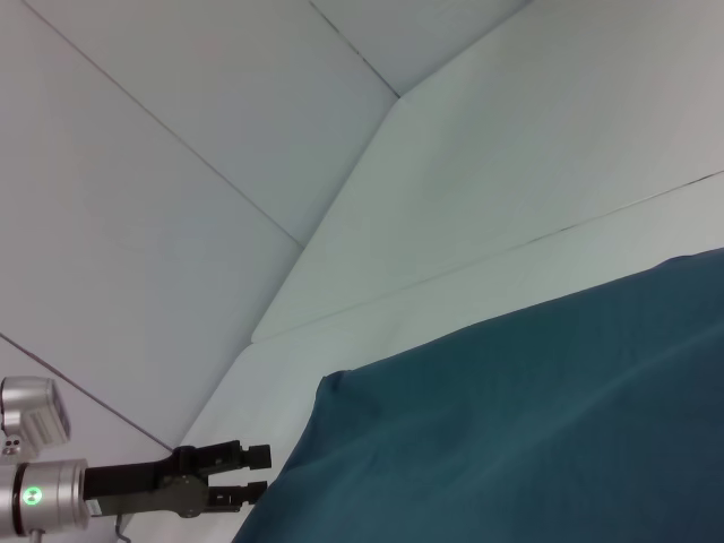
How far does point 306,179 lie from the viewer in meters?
1.216

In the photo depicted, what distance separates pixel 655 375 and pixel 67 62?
94.9cm

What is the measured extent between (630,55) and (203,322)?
2.264 feet

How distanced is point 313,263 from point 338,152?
29.5 centimetres

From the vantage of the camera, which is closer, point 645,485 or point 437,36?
point 645,485

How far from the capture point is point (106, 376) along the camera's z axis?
0.951 m

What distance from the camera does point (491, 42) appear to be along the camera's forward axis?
44.37 inches

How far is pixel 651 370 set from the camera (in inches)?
14.57

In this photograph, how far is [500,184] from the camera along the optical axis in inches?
28.60

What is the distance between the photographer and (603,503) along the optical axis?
33.7 centimetres

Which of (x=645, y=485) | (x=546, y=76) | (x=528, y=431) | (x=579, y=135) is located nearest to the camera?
(x=645, y=485)

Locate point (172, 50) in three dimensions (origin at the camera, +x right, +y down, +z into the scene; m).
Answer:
(-0.316, -0.363, 1.117)

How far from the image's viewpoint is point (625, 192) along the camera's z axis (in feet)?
1.773

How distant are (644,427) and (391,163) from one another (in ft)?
2.627

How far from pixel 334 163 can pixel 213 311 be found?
37.4 centimetres

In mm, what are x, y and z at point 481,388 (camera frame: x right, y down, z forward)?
(80, 80, 484)

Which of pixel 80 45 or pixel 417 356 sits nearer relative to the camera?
pixel 417 356

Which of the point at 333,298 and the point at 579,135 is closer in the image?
the point at 579,135

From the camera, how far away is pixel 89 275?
968mm

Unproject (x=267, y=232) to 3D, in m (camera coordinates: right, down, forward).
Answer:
(-0.169, -0.071, 1.147)

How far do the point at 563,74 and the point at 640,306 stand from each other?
0.466 meters

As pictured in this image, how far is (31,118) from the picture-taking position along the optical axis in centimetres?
96.5

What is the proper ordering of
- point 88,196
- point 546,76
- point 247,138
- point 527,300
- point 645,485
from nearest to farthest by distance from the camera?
point 645,485 < point 527,300 < point 546,76 < point 88,196 < point 247,138
